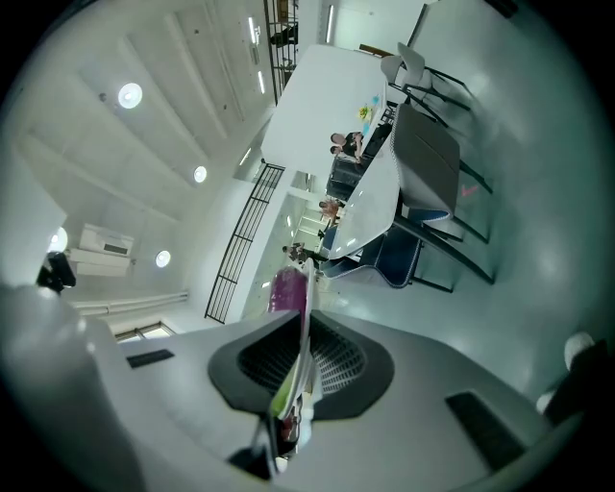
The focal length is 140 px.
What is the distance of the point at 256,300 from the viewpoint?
18.513 ft

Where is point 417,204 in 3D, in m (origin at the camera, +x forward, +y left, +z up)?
(0.496, -0.456, 0.158)

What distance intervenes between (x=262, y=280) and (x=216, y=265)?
1895 millimetres

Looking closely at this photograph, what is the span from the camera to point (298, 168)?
16.732 ft

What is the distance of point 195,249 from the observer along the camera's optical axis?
4.873 metres

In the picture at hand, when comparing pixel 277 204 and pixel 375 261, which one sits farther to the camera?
pixel 277 204

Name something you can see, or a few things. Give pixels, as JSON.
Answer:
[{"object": "plate", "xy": [305, 331]}, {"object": "eggplant", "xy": [287, 289]}]

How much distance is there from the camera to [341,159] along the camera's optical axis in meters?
3.506

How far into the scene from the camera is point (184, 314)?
12.765ft

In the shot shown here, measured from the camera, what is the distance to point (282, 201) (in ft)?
16.917

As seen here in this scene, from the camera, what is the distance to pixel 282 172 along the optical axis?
5.326 m

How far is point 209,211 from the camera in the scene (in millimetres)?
5099

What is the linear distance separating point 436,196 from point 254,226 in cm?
529.5

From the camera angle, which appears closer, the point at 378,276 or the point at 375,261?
the point at 378,276

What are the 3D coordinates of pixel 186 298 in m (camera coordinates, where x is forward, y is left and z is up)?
(4.620, 4.705, -2.200)

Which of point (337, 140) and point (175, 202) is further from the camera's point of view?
point (175, 202)

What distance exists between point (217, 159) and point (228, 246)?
3.907 metres

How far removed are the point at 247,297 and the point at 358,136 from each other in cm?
537.6
